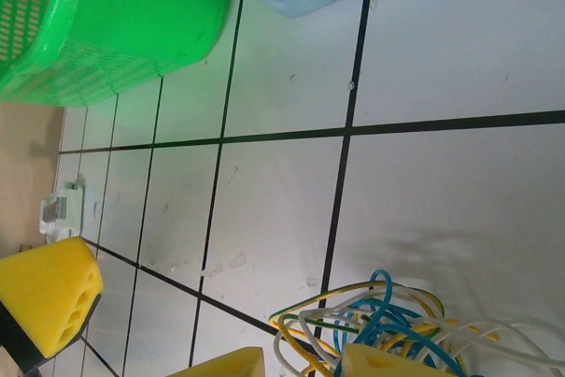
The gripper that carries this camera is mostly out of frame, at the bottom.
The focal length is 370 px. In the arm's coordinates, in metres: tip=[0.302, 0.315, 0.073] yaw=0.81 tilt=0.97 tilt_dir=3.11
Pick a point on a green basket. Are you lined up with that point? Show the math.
Green basket: pixel (46, 56)
Going straight down, the gripper lands at: (381, 349)
Error right in the image ≈ -0.135 m
Error up in the image ≈ 0.139 m
Image right, in the arm's axes = (cos(yaw), sin(yaw)) = (cos(0.81), sin(0.81)) = (0.689, 0.724)
Image up, in the arm's axes = (-sin(yaw), cos(yaw)) = (-0.724, 0.689)
Move = error right · image right + error up · image up = -0.135 · (0.689, 0.724) + 0.139 · (-0.724, 0.689) = (-0.194, -0.002) m
New position = tip + move = (0.302, 0.315) + (-0.194, -0.002) = (0.108, 0.313) m
Length of the move = √((-0.194)² + (-0.002)²) = 0.194 m
Lined up (within 0.02 m)? 0.194 ≥ 0.02, so no
